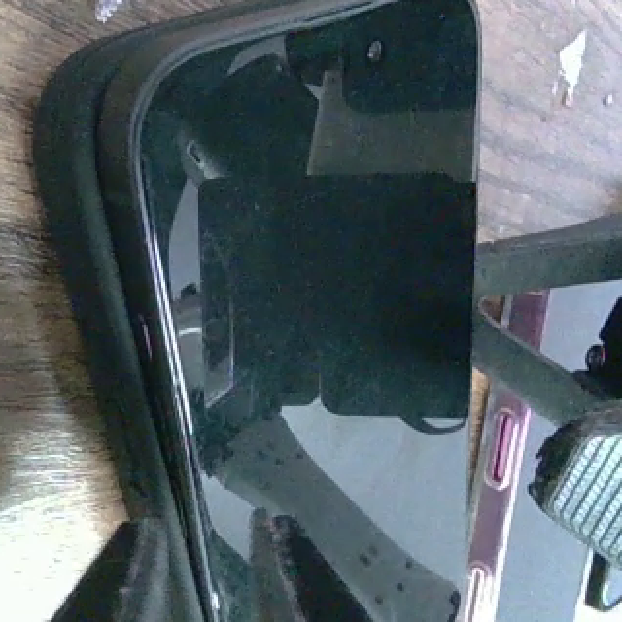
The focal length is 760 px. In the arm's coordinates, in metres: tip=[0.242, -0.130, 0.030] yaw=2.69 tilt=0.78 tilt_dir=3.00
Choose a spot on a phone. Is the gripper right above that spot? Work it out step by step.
Phone: at (288, 144)
Where the gripper would land: (98, 498)
Offset right in the picture ≈ 0.020 m
Offset up in the picture ≈ 0.051 m
Picture right, in the arm's axes = (cos(yaw), sin(yaw)) = (cos(2.69), sin(2.69)) = (-0.900, 0.436)
Picture up, in the arm's axes = (-sin(yaw), cos(yaw)) = (-0.436, -0.900)
Move = offset right * picture right + offset up * picture up = 0.020 * (-0.900, 0.436) + 0.051 * (-0.436, -0.900) = (-0.040, -0.037) m
New position = tip + move = (0.242, -0.130) + (-0.040, -0.037) = (0.202, -0.167) m
Length of the move = sqrt((-0.040)^2 + (-0.037)^2) = 0.054 m
Lined up (within 0.02 m)? 0.054 >= 0.02, so no
